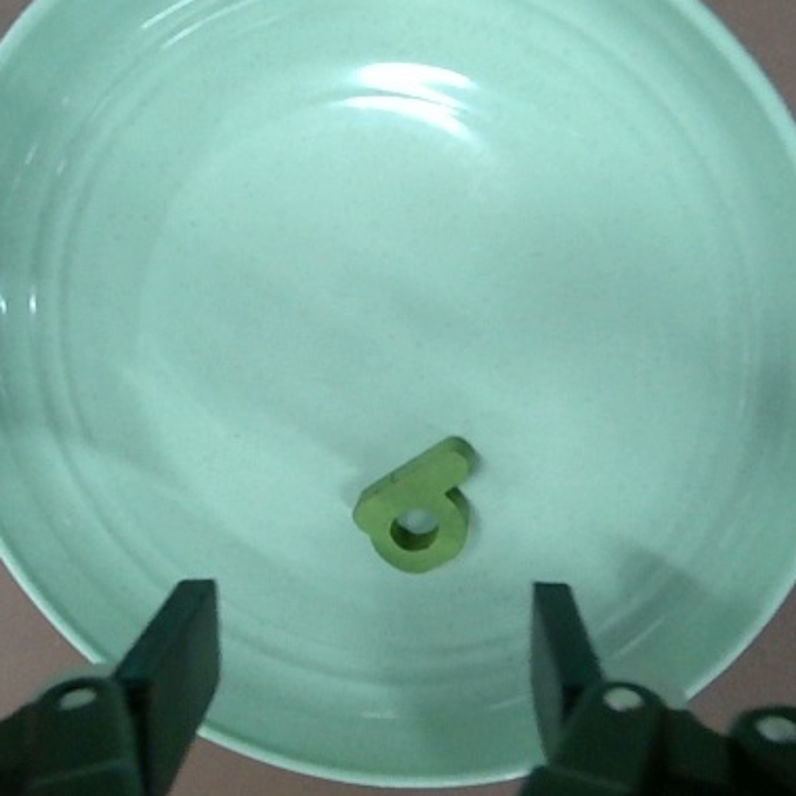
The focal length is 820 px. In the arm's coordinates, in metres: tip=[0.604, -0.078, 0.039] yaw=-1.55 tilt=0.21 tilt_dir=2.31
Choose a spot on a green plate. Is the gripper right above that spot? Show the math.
Green plate: pixel (80, 145)
Spot straight below the gripper: (400, 571)
Offset right in the picture ≈ -0.070 m
Offset up in the picture ≈ 0.100 m
Picture right, in the arm's axes = (cos(yaw), sin(yaw)) = (cos(-1.55), sin(-1.55)) = (0.021, -1.000)
Picture up, in the arm's axes = (-sin(yaw), cos(yaw)) = (1.000, 0.021)
Move = offset right × picture right + offset up × picture up = -0.070 × (0.021, -1.000) + 0.100 × (1.000, 0.021) = (0.099, 0.072) m
New position = tip + move = (0.604, -0.078) + (0.099, 0.072) = (0.703, -0.006) m
Distance to move = √(0.099² + 0.072²) = 0.122 m
Lined up (within 0.02 m)? 0.122 ≥ 0.02, so no
